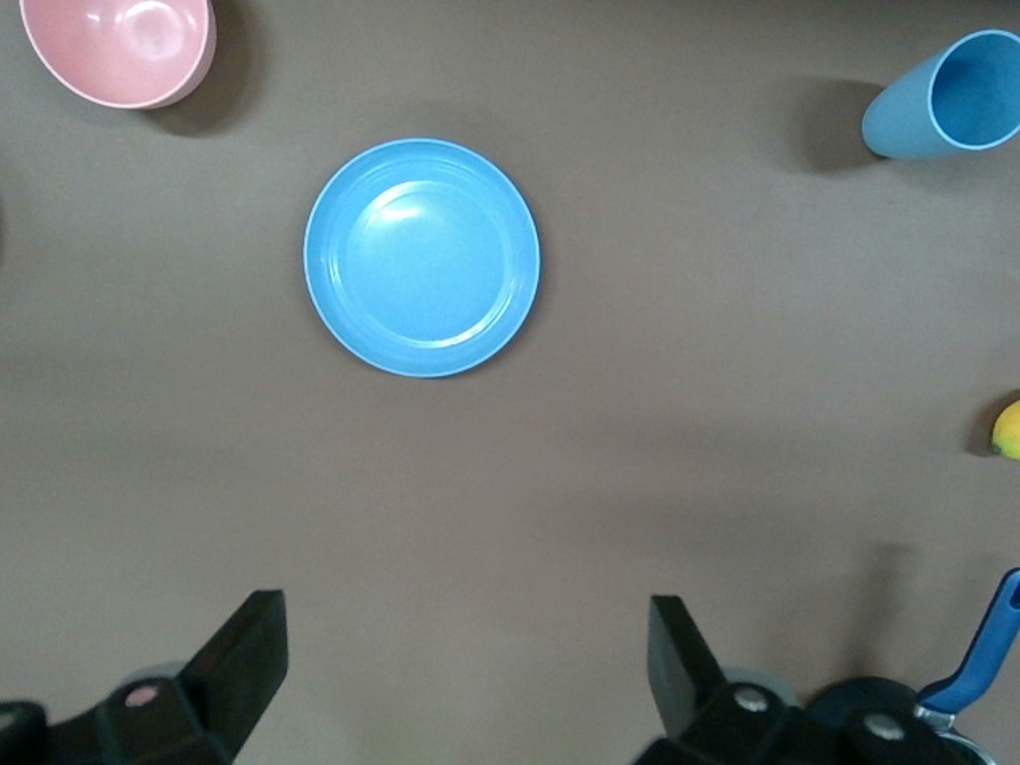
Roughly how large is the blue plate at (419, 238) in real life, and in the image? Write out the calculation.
Physical size ≈ 19.8 cm
Edge pixels: (337, 173), (505, 341)
Size in the image = sqrt((505 - 337)^2 + (341 - 173)^2) = 238 px
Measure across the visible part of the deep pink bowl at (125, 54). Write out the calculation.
Physical size ≈ 12.4 cm
Edge pixels: (39, 54), (212, 54)
Size in the image = 212 - 39 = 173 px
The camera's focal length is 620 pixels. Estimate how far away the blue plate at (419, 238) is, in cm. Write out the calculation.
Distance = focal length * physical size / size in the image = 620 * 19.8 / 238 = 51.6 cm
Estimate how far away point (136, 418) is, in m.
0.566
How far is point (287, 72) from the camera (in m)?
0.512
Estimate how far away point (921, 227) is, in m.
0.546
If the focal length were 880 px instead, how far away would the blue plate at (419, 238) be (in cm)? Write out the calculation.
Distance = focal length * physical size / size in the image = 880 * 19.8 / 238 = 73.2 cm
